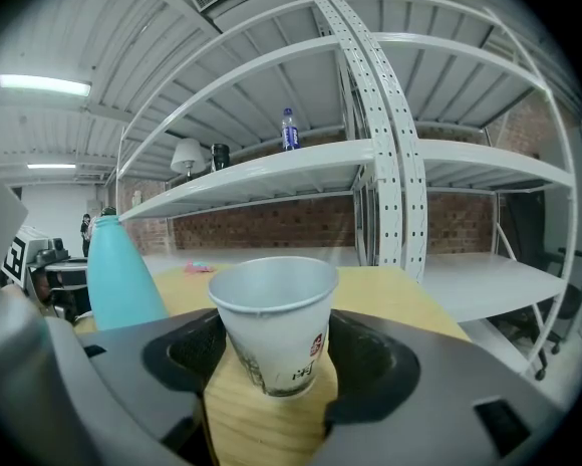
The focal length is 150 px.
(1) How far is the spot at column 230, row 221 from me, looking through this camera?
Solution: 48.8 in
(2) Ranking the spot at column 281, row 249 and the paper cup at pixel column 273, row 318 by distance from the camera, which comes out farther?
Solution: the spot at column 281, row 249
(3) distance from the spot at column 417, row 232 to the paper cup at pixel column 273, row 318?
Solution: 15.1 in
